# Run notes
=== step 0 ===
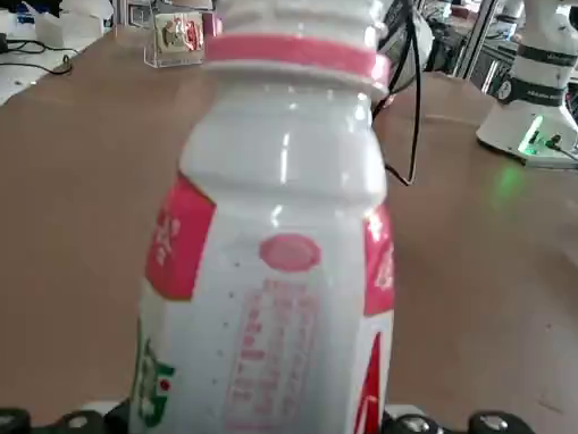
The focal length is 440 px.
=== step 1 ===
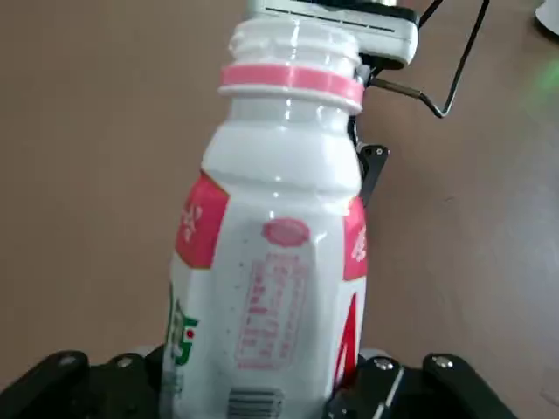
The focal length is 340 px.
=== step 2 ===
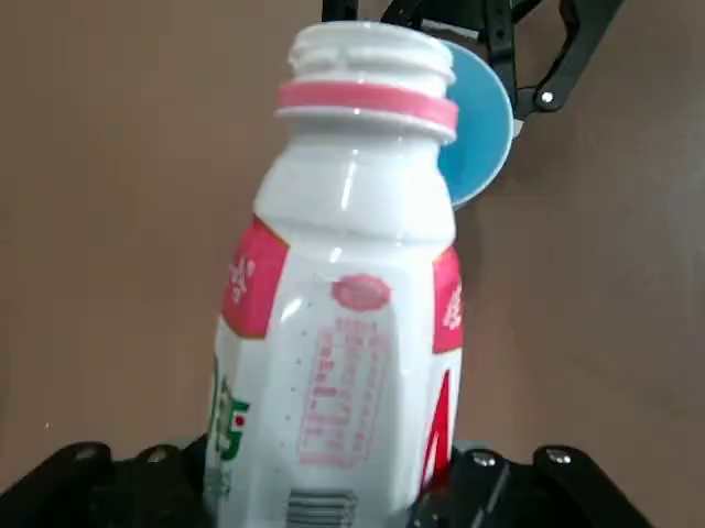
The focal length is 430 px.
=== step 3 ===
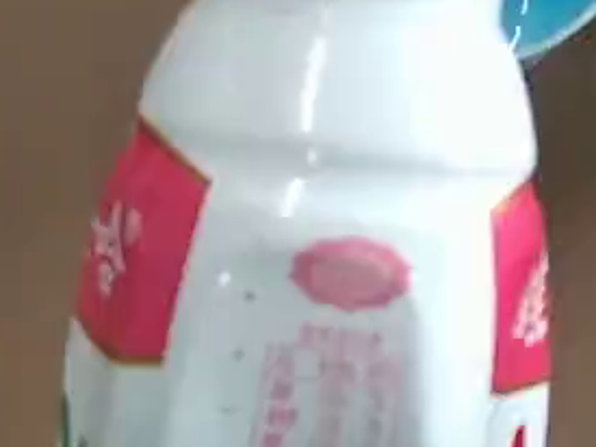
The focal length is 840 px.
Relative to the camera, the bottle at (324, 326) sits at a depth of 0.084 m.
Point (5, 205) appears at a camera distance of 0.251 m.
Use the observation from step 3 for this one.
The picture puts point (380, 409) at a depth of 0.085 m.
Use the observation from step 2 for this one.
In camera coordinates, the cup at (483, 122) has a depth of 0.181 m.
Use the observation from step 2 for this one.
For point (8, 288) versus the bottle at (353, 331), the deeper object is point (8, 288).
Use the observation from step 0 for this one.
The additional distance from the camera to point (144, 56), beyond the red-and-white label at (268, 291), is 1.049 m.
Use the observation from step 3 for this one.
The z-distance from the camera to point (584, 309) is 0.226 m.
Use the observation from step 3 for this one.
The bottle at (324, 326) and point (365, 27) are 0.031 m apart.
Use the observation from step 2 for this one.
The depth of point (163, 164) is 0.259 m.
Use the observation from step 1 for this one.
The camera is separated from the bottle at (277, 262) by 0.085 m.
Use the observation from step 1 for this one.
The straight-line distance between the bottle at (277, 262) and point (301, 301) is 0.012 m.
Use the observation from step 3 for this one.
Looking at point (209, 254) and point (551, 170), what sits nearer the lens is point (209, 254).
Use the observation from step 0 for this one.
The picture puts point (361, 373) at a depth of 0.093 m.
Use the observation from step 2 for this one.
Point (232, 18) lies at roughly 0.276 m from the camera.
